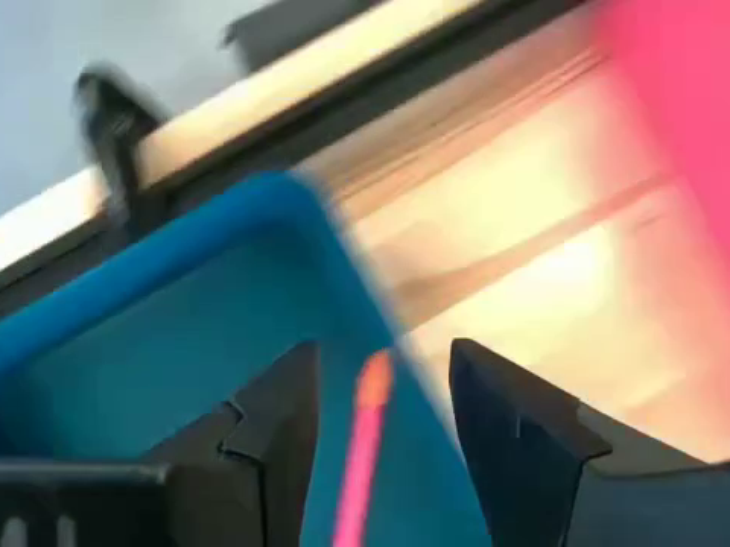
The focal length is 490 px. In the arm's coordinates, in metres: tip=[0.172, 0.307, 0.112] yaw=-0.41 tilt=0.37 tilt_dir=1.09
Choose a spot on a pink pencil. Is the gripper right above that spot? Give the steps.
Pink pencil: pixel (373, 388)
Spot straight below the gripper: (364, 325)
Error right in the picture: about 0.003 m
Error up in the picture: about -0.028 m
Picture right, in the arm's axes = (cos(yaw), sin(yaw)) = (cos(-0.41), sin(-0.41)) = (0.917, -0.399)
Picture up, in the arm's axes = (-sin(yaw), cos(yaw)) = (0.399, 0.917)
Move = error right * picture right + error up * picture up = 0.003 * (0.917, -0.399) + (-0.028) * (0.399, 0.917) = (-0.008, -0.027) m
New position = tip + move = (0.172, 0.307) + (-0.008, -0.027) = (0.164, 0.280) m
Length of the move = sqrt((-0.008)^2 + (-0.027)^2) = 0.028 m
Lined up (within 0.02 m)? 0.028 >= 0.02, so no
